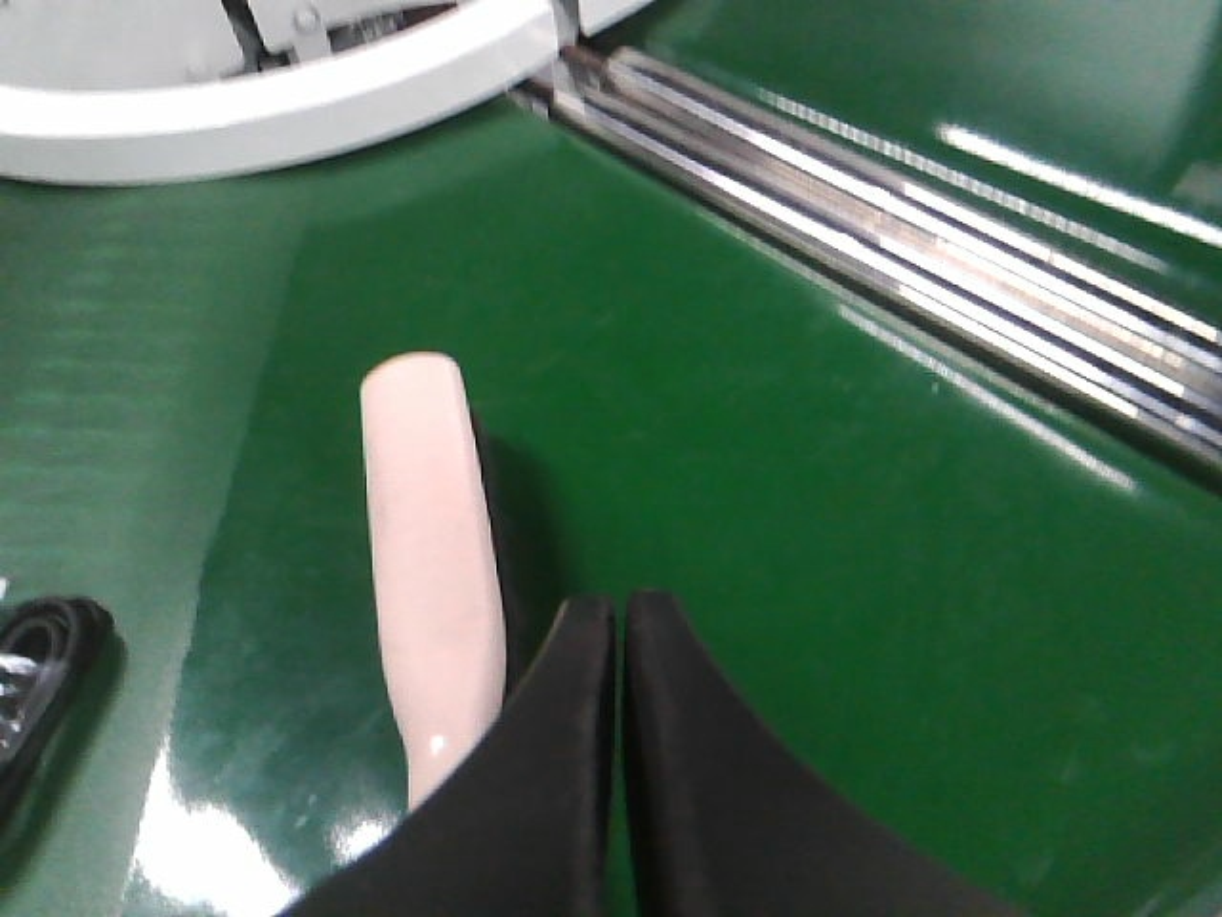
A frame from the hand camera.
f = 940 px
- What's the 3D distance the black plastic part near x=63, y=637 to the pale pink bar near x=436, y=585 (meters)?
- 0.149 m
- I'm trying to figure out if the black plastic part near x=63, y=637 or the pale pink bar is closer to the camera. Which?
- the pale pink bar
